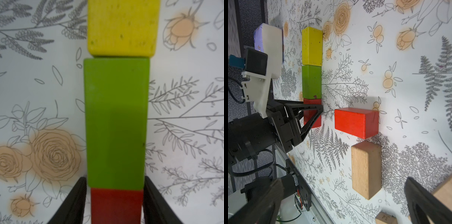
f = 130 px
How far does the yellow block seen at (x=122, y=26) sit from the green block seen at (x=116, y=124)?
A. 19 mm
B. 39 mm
B.
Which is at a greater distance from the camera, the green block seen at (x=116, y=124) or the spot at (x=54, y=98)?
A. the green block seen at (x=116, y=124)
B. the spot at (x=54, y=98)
B.
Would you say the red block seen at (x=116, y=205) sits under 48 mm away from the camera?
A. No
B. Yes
A.
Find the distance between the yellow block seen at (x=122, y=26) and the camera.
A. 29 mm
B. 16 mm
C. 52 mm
C.
